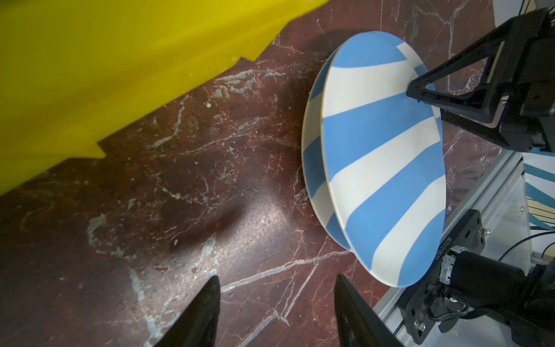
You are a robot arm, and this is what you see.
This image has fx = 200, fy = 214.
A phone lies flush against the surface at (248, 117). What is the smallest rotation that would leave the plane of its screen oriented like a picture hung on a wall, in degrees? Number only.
90

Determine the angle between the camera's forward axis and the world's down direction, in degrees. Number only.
26

